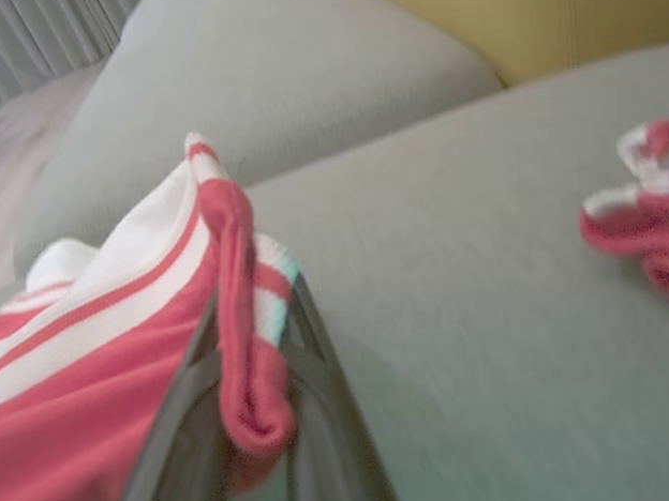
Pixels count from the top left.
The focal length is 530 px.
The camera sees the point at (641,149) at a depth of 214 mm.
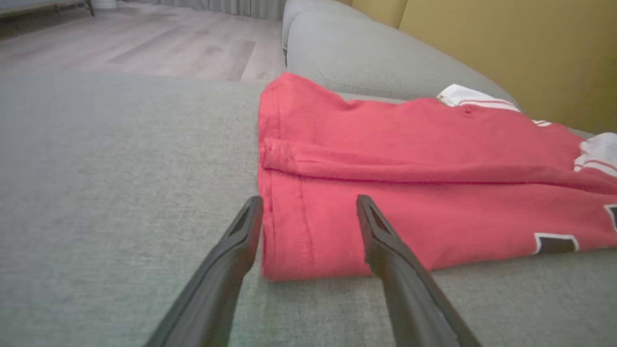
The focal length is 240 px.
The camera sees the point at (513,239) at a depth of 123 mm.
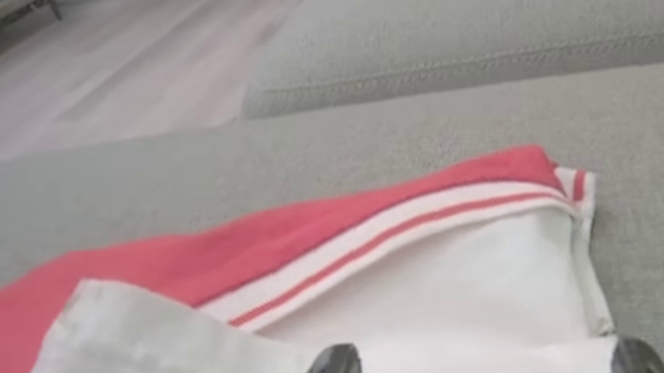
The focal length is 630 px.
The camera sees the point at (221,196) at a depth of 297 mm.
